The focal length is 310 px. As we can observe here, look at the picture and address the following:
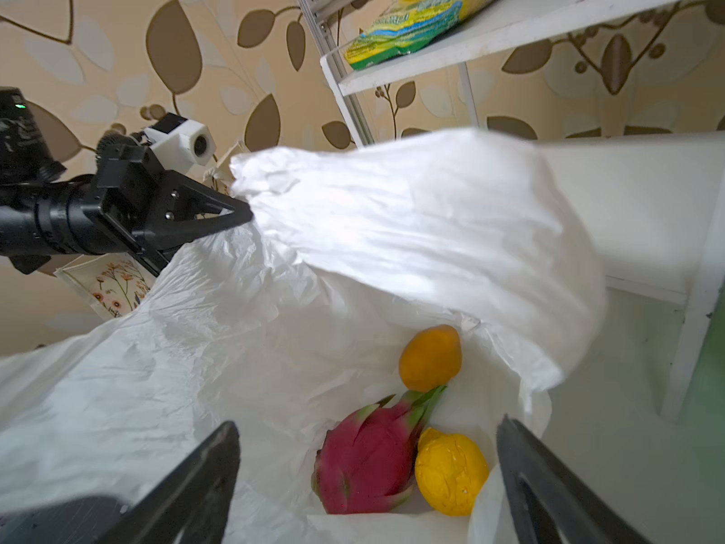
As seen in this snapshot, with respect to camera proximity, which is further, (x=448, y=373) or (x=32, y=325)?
(x=32, y=325)

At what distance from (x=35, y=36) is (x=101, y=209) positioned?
52.6cm

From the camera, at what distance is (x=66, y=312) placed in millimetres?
590

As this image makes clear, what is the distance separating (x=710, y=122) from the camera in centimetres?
40.2

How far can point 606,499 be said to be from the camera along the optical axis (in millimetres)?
265

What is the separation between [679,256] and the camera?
21.1 cm

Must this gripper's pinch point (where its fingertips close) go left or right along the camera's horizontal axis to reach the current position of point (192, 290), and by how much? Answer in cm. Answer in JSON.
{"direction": "left", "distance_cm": 13.4}

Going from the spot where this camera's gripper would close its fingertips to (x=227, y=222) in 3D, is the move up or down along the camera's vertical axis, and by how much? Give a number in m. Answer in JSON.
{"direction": "up", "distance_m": 0.089}

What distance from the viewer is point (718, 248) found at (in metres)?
0.161

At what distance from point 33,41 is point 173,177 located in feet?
1.622

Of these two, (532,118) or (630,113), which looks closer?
(630,113)

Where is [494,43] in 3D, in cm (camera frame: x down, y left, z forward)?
(-12.7, -7.8, 17.5)

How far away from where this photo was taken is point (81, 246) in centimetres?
25.5

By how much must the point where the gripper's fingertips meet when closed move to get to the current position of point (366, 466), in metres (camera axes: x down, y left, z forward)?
(0.127, -0.003, 0.202)

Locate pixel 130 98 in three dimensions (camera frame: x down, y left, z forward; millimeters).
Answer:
(-305, 433, 571)

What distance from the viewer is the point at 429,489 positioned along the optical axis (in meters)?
0.261

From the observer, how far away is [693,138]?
278 millimetres

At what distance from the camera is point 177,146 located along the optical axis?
0.297 m

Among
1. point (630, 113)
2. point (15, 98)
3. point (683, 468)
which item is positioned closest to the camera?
point (15, 98)

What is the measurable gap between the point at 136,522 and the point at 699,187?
38.7 centimetres

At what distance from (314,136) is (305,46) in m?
0.197

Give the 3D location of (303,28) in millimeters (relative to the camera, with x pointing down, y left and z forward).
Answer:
(-562, 144, 737)

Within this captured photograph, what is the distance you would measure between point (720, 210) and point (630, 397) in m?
0.233

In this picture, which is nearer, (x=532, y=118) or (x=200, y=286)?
(x=200, y=286)

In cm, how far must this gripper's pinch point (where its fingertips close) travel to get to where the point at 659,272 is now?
24.5

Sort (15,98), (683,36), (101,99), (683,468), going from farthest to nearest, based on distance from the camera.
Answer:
(101,99) > (683,36) > (683,468) > (15,98)

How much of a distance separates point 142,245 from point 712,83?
681 millimetres
